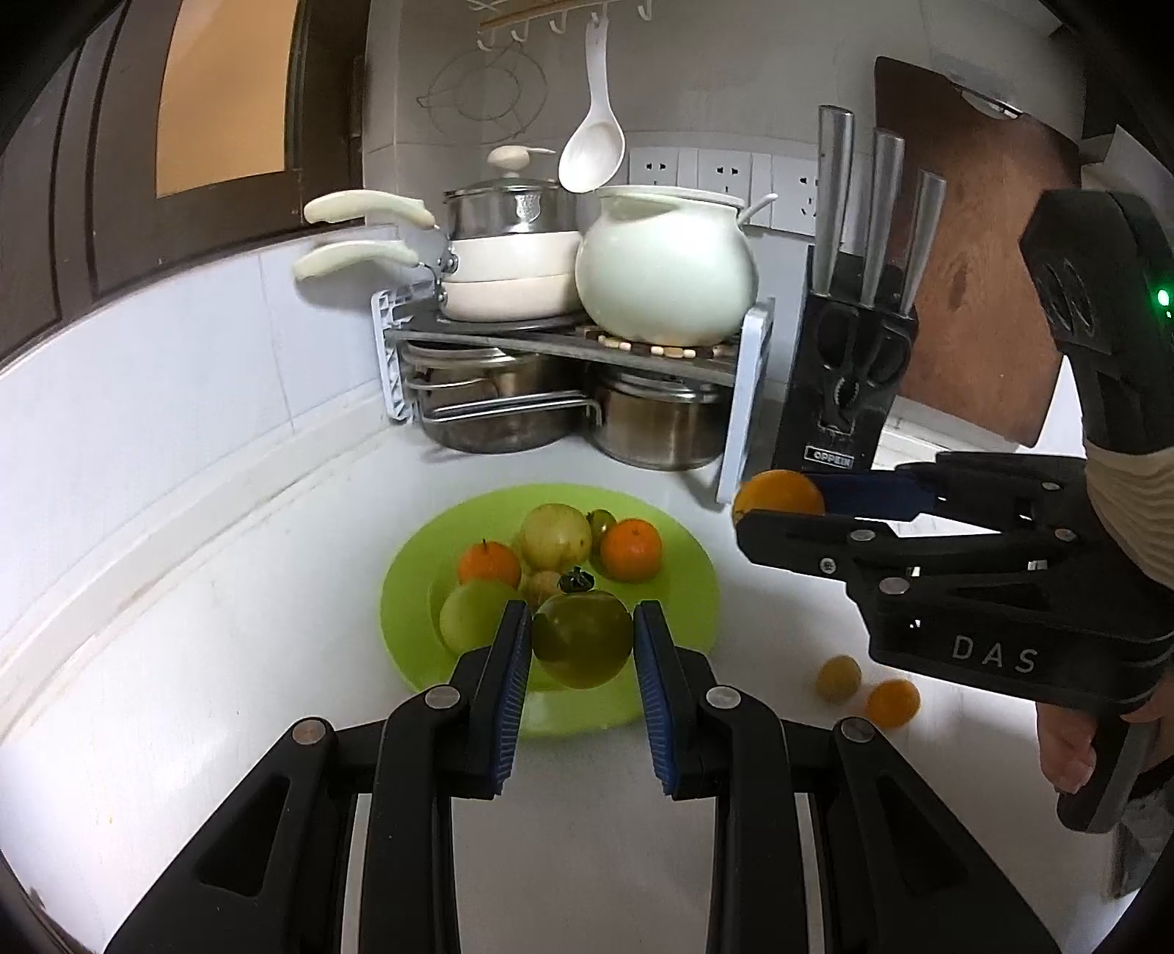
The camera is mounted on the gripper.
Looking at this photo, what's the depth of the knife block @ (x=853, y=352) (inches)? around 10.4 inches
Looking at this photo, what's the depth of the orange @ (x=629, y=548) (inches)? around 11.5 inches
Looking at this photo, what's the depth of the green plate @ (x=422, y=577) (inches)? around 11.6 inches
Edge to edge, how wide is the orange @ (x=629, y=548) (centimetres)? around 4.2 centimetres
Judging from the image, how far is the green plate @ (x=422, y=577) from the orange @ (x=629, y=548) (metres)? around 0.143 metres
